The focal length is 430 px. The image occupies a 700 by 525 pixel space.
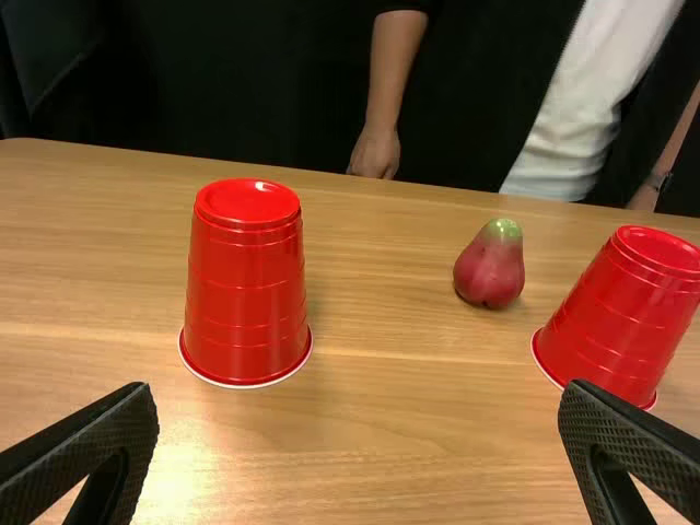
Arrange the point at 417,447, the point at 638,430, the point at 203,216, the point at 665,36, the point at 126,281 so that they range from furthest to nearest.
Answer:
the point at 665,36, the point at 126,281, the point at 417,447, the point at 203,216, the point at 638,430

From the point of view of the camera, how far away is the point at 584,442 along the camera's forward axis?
0.073 meters

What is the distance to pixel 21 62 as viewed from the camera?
577mm

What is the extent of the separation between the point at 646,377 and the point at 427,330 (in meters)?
0.163

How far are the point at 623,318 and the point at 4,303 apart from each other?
44.3 centimetres

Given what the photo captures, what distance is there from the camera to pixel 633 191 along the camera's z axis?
70.8 centimetres

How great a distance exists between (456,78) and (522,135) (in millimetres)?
133

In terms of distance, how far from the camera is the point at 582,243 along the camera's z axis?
1.786 ft

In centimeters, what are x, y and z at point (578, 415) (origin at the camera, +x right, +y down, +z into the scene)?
(4.0, 2.7, 7.5)

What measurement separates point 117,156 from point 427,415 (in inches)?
19.86

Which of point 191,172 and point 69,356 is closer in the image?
point 69,356

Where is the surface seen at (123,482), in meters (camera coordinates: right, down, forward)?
(-0.038, 0.037, 0.070)

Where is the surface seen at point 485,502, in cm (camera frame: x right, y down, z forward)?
(7.4, 13.6, 23.7)

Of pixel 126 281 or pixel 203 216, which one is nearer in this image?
pixel 203 216

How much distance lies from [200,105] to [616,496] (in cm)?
71.8

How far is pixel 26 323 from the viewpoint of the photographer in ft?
0.971

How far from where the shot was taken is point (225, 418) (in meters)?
0.258

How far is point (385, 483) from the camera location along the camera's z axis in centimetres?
23.8

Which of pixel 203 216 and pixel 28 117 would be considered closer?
pixel 203 216

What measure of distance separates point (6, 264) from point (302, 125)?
46.1 centimetres

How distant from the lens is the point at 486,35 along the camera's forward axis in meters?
0.579

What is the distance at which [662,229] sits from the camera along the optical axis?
0.624 m

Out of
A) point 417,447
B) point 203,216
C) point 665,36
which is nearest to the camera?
point 203,216
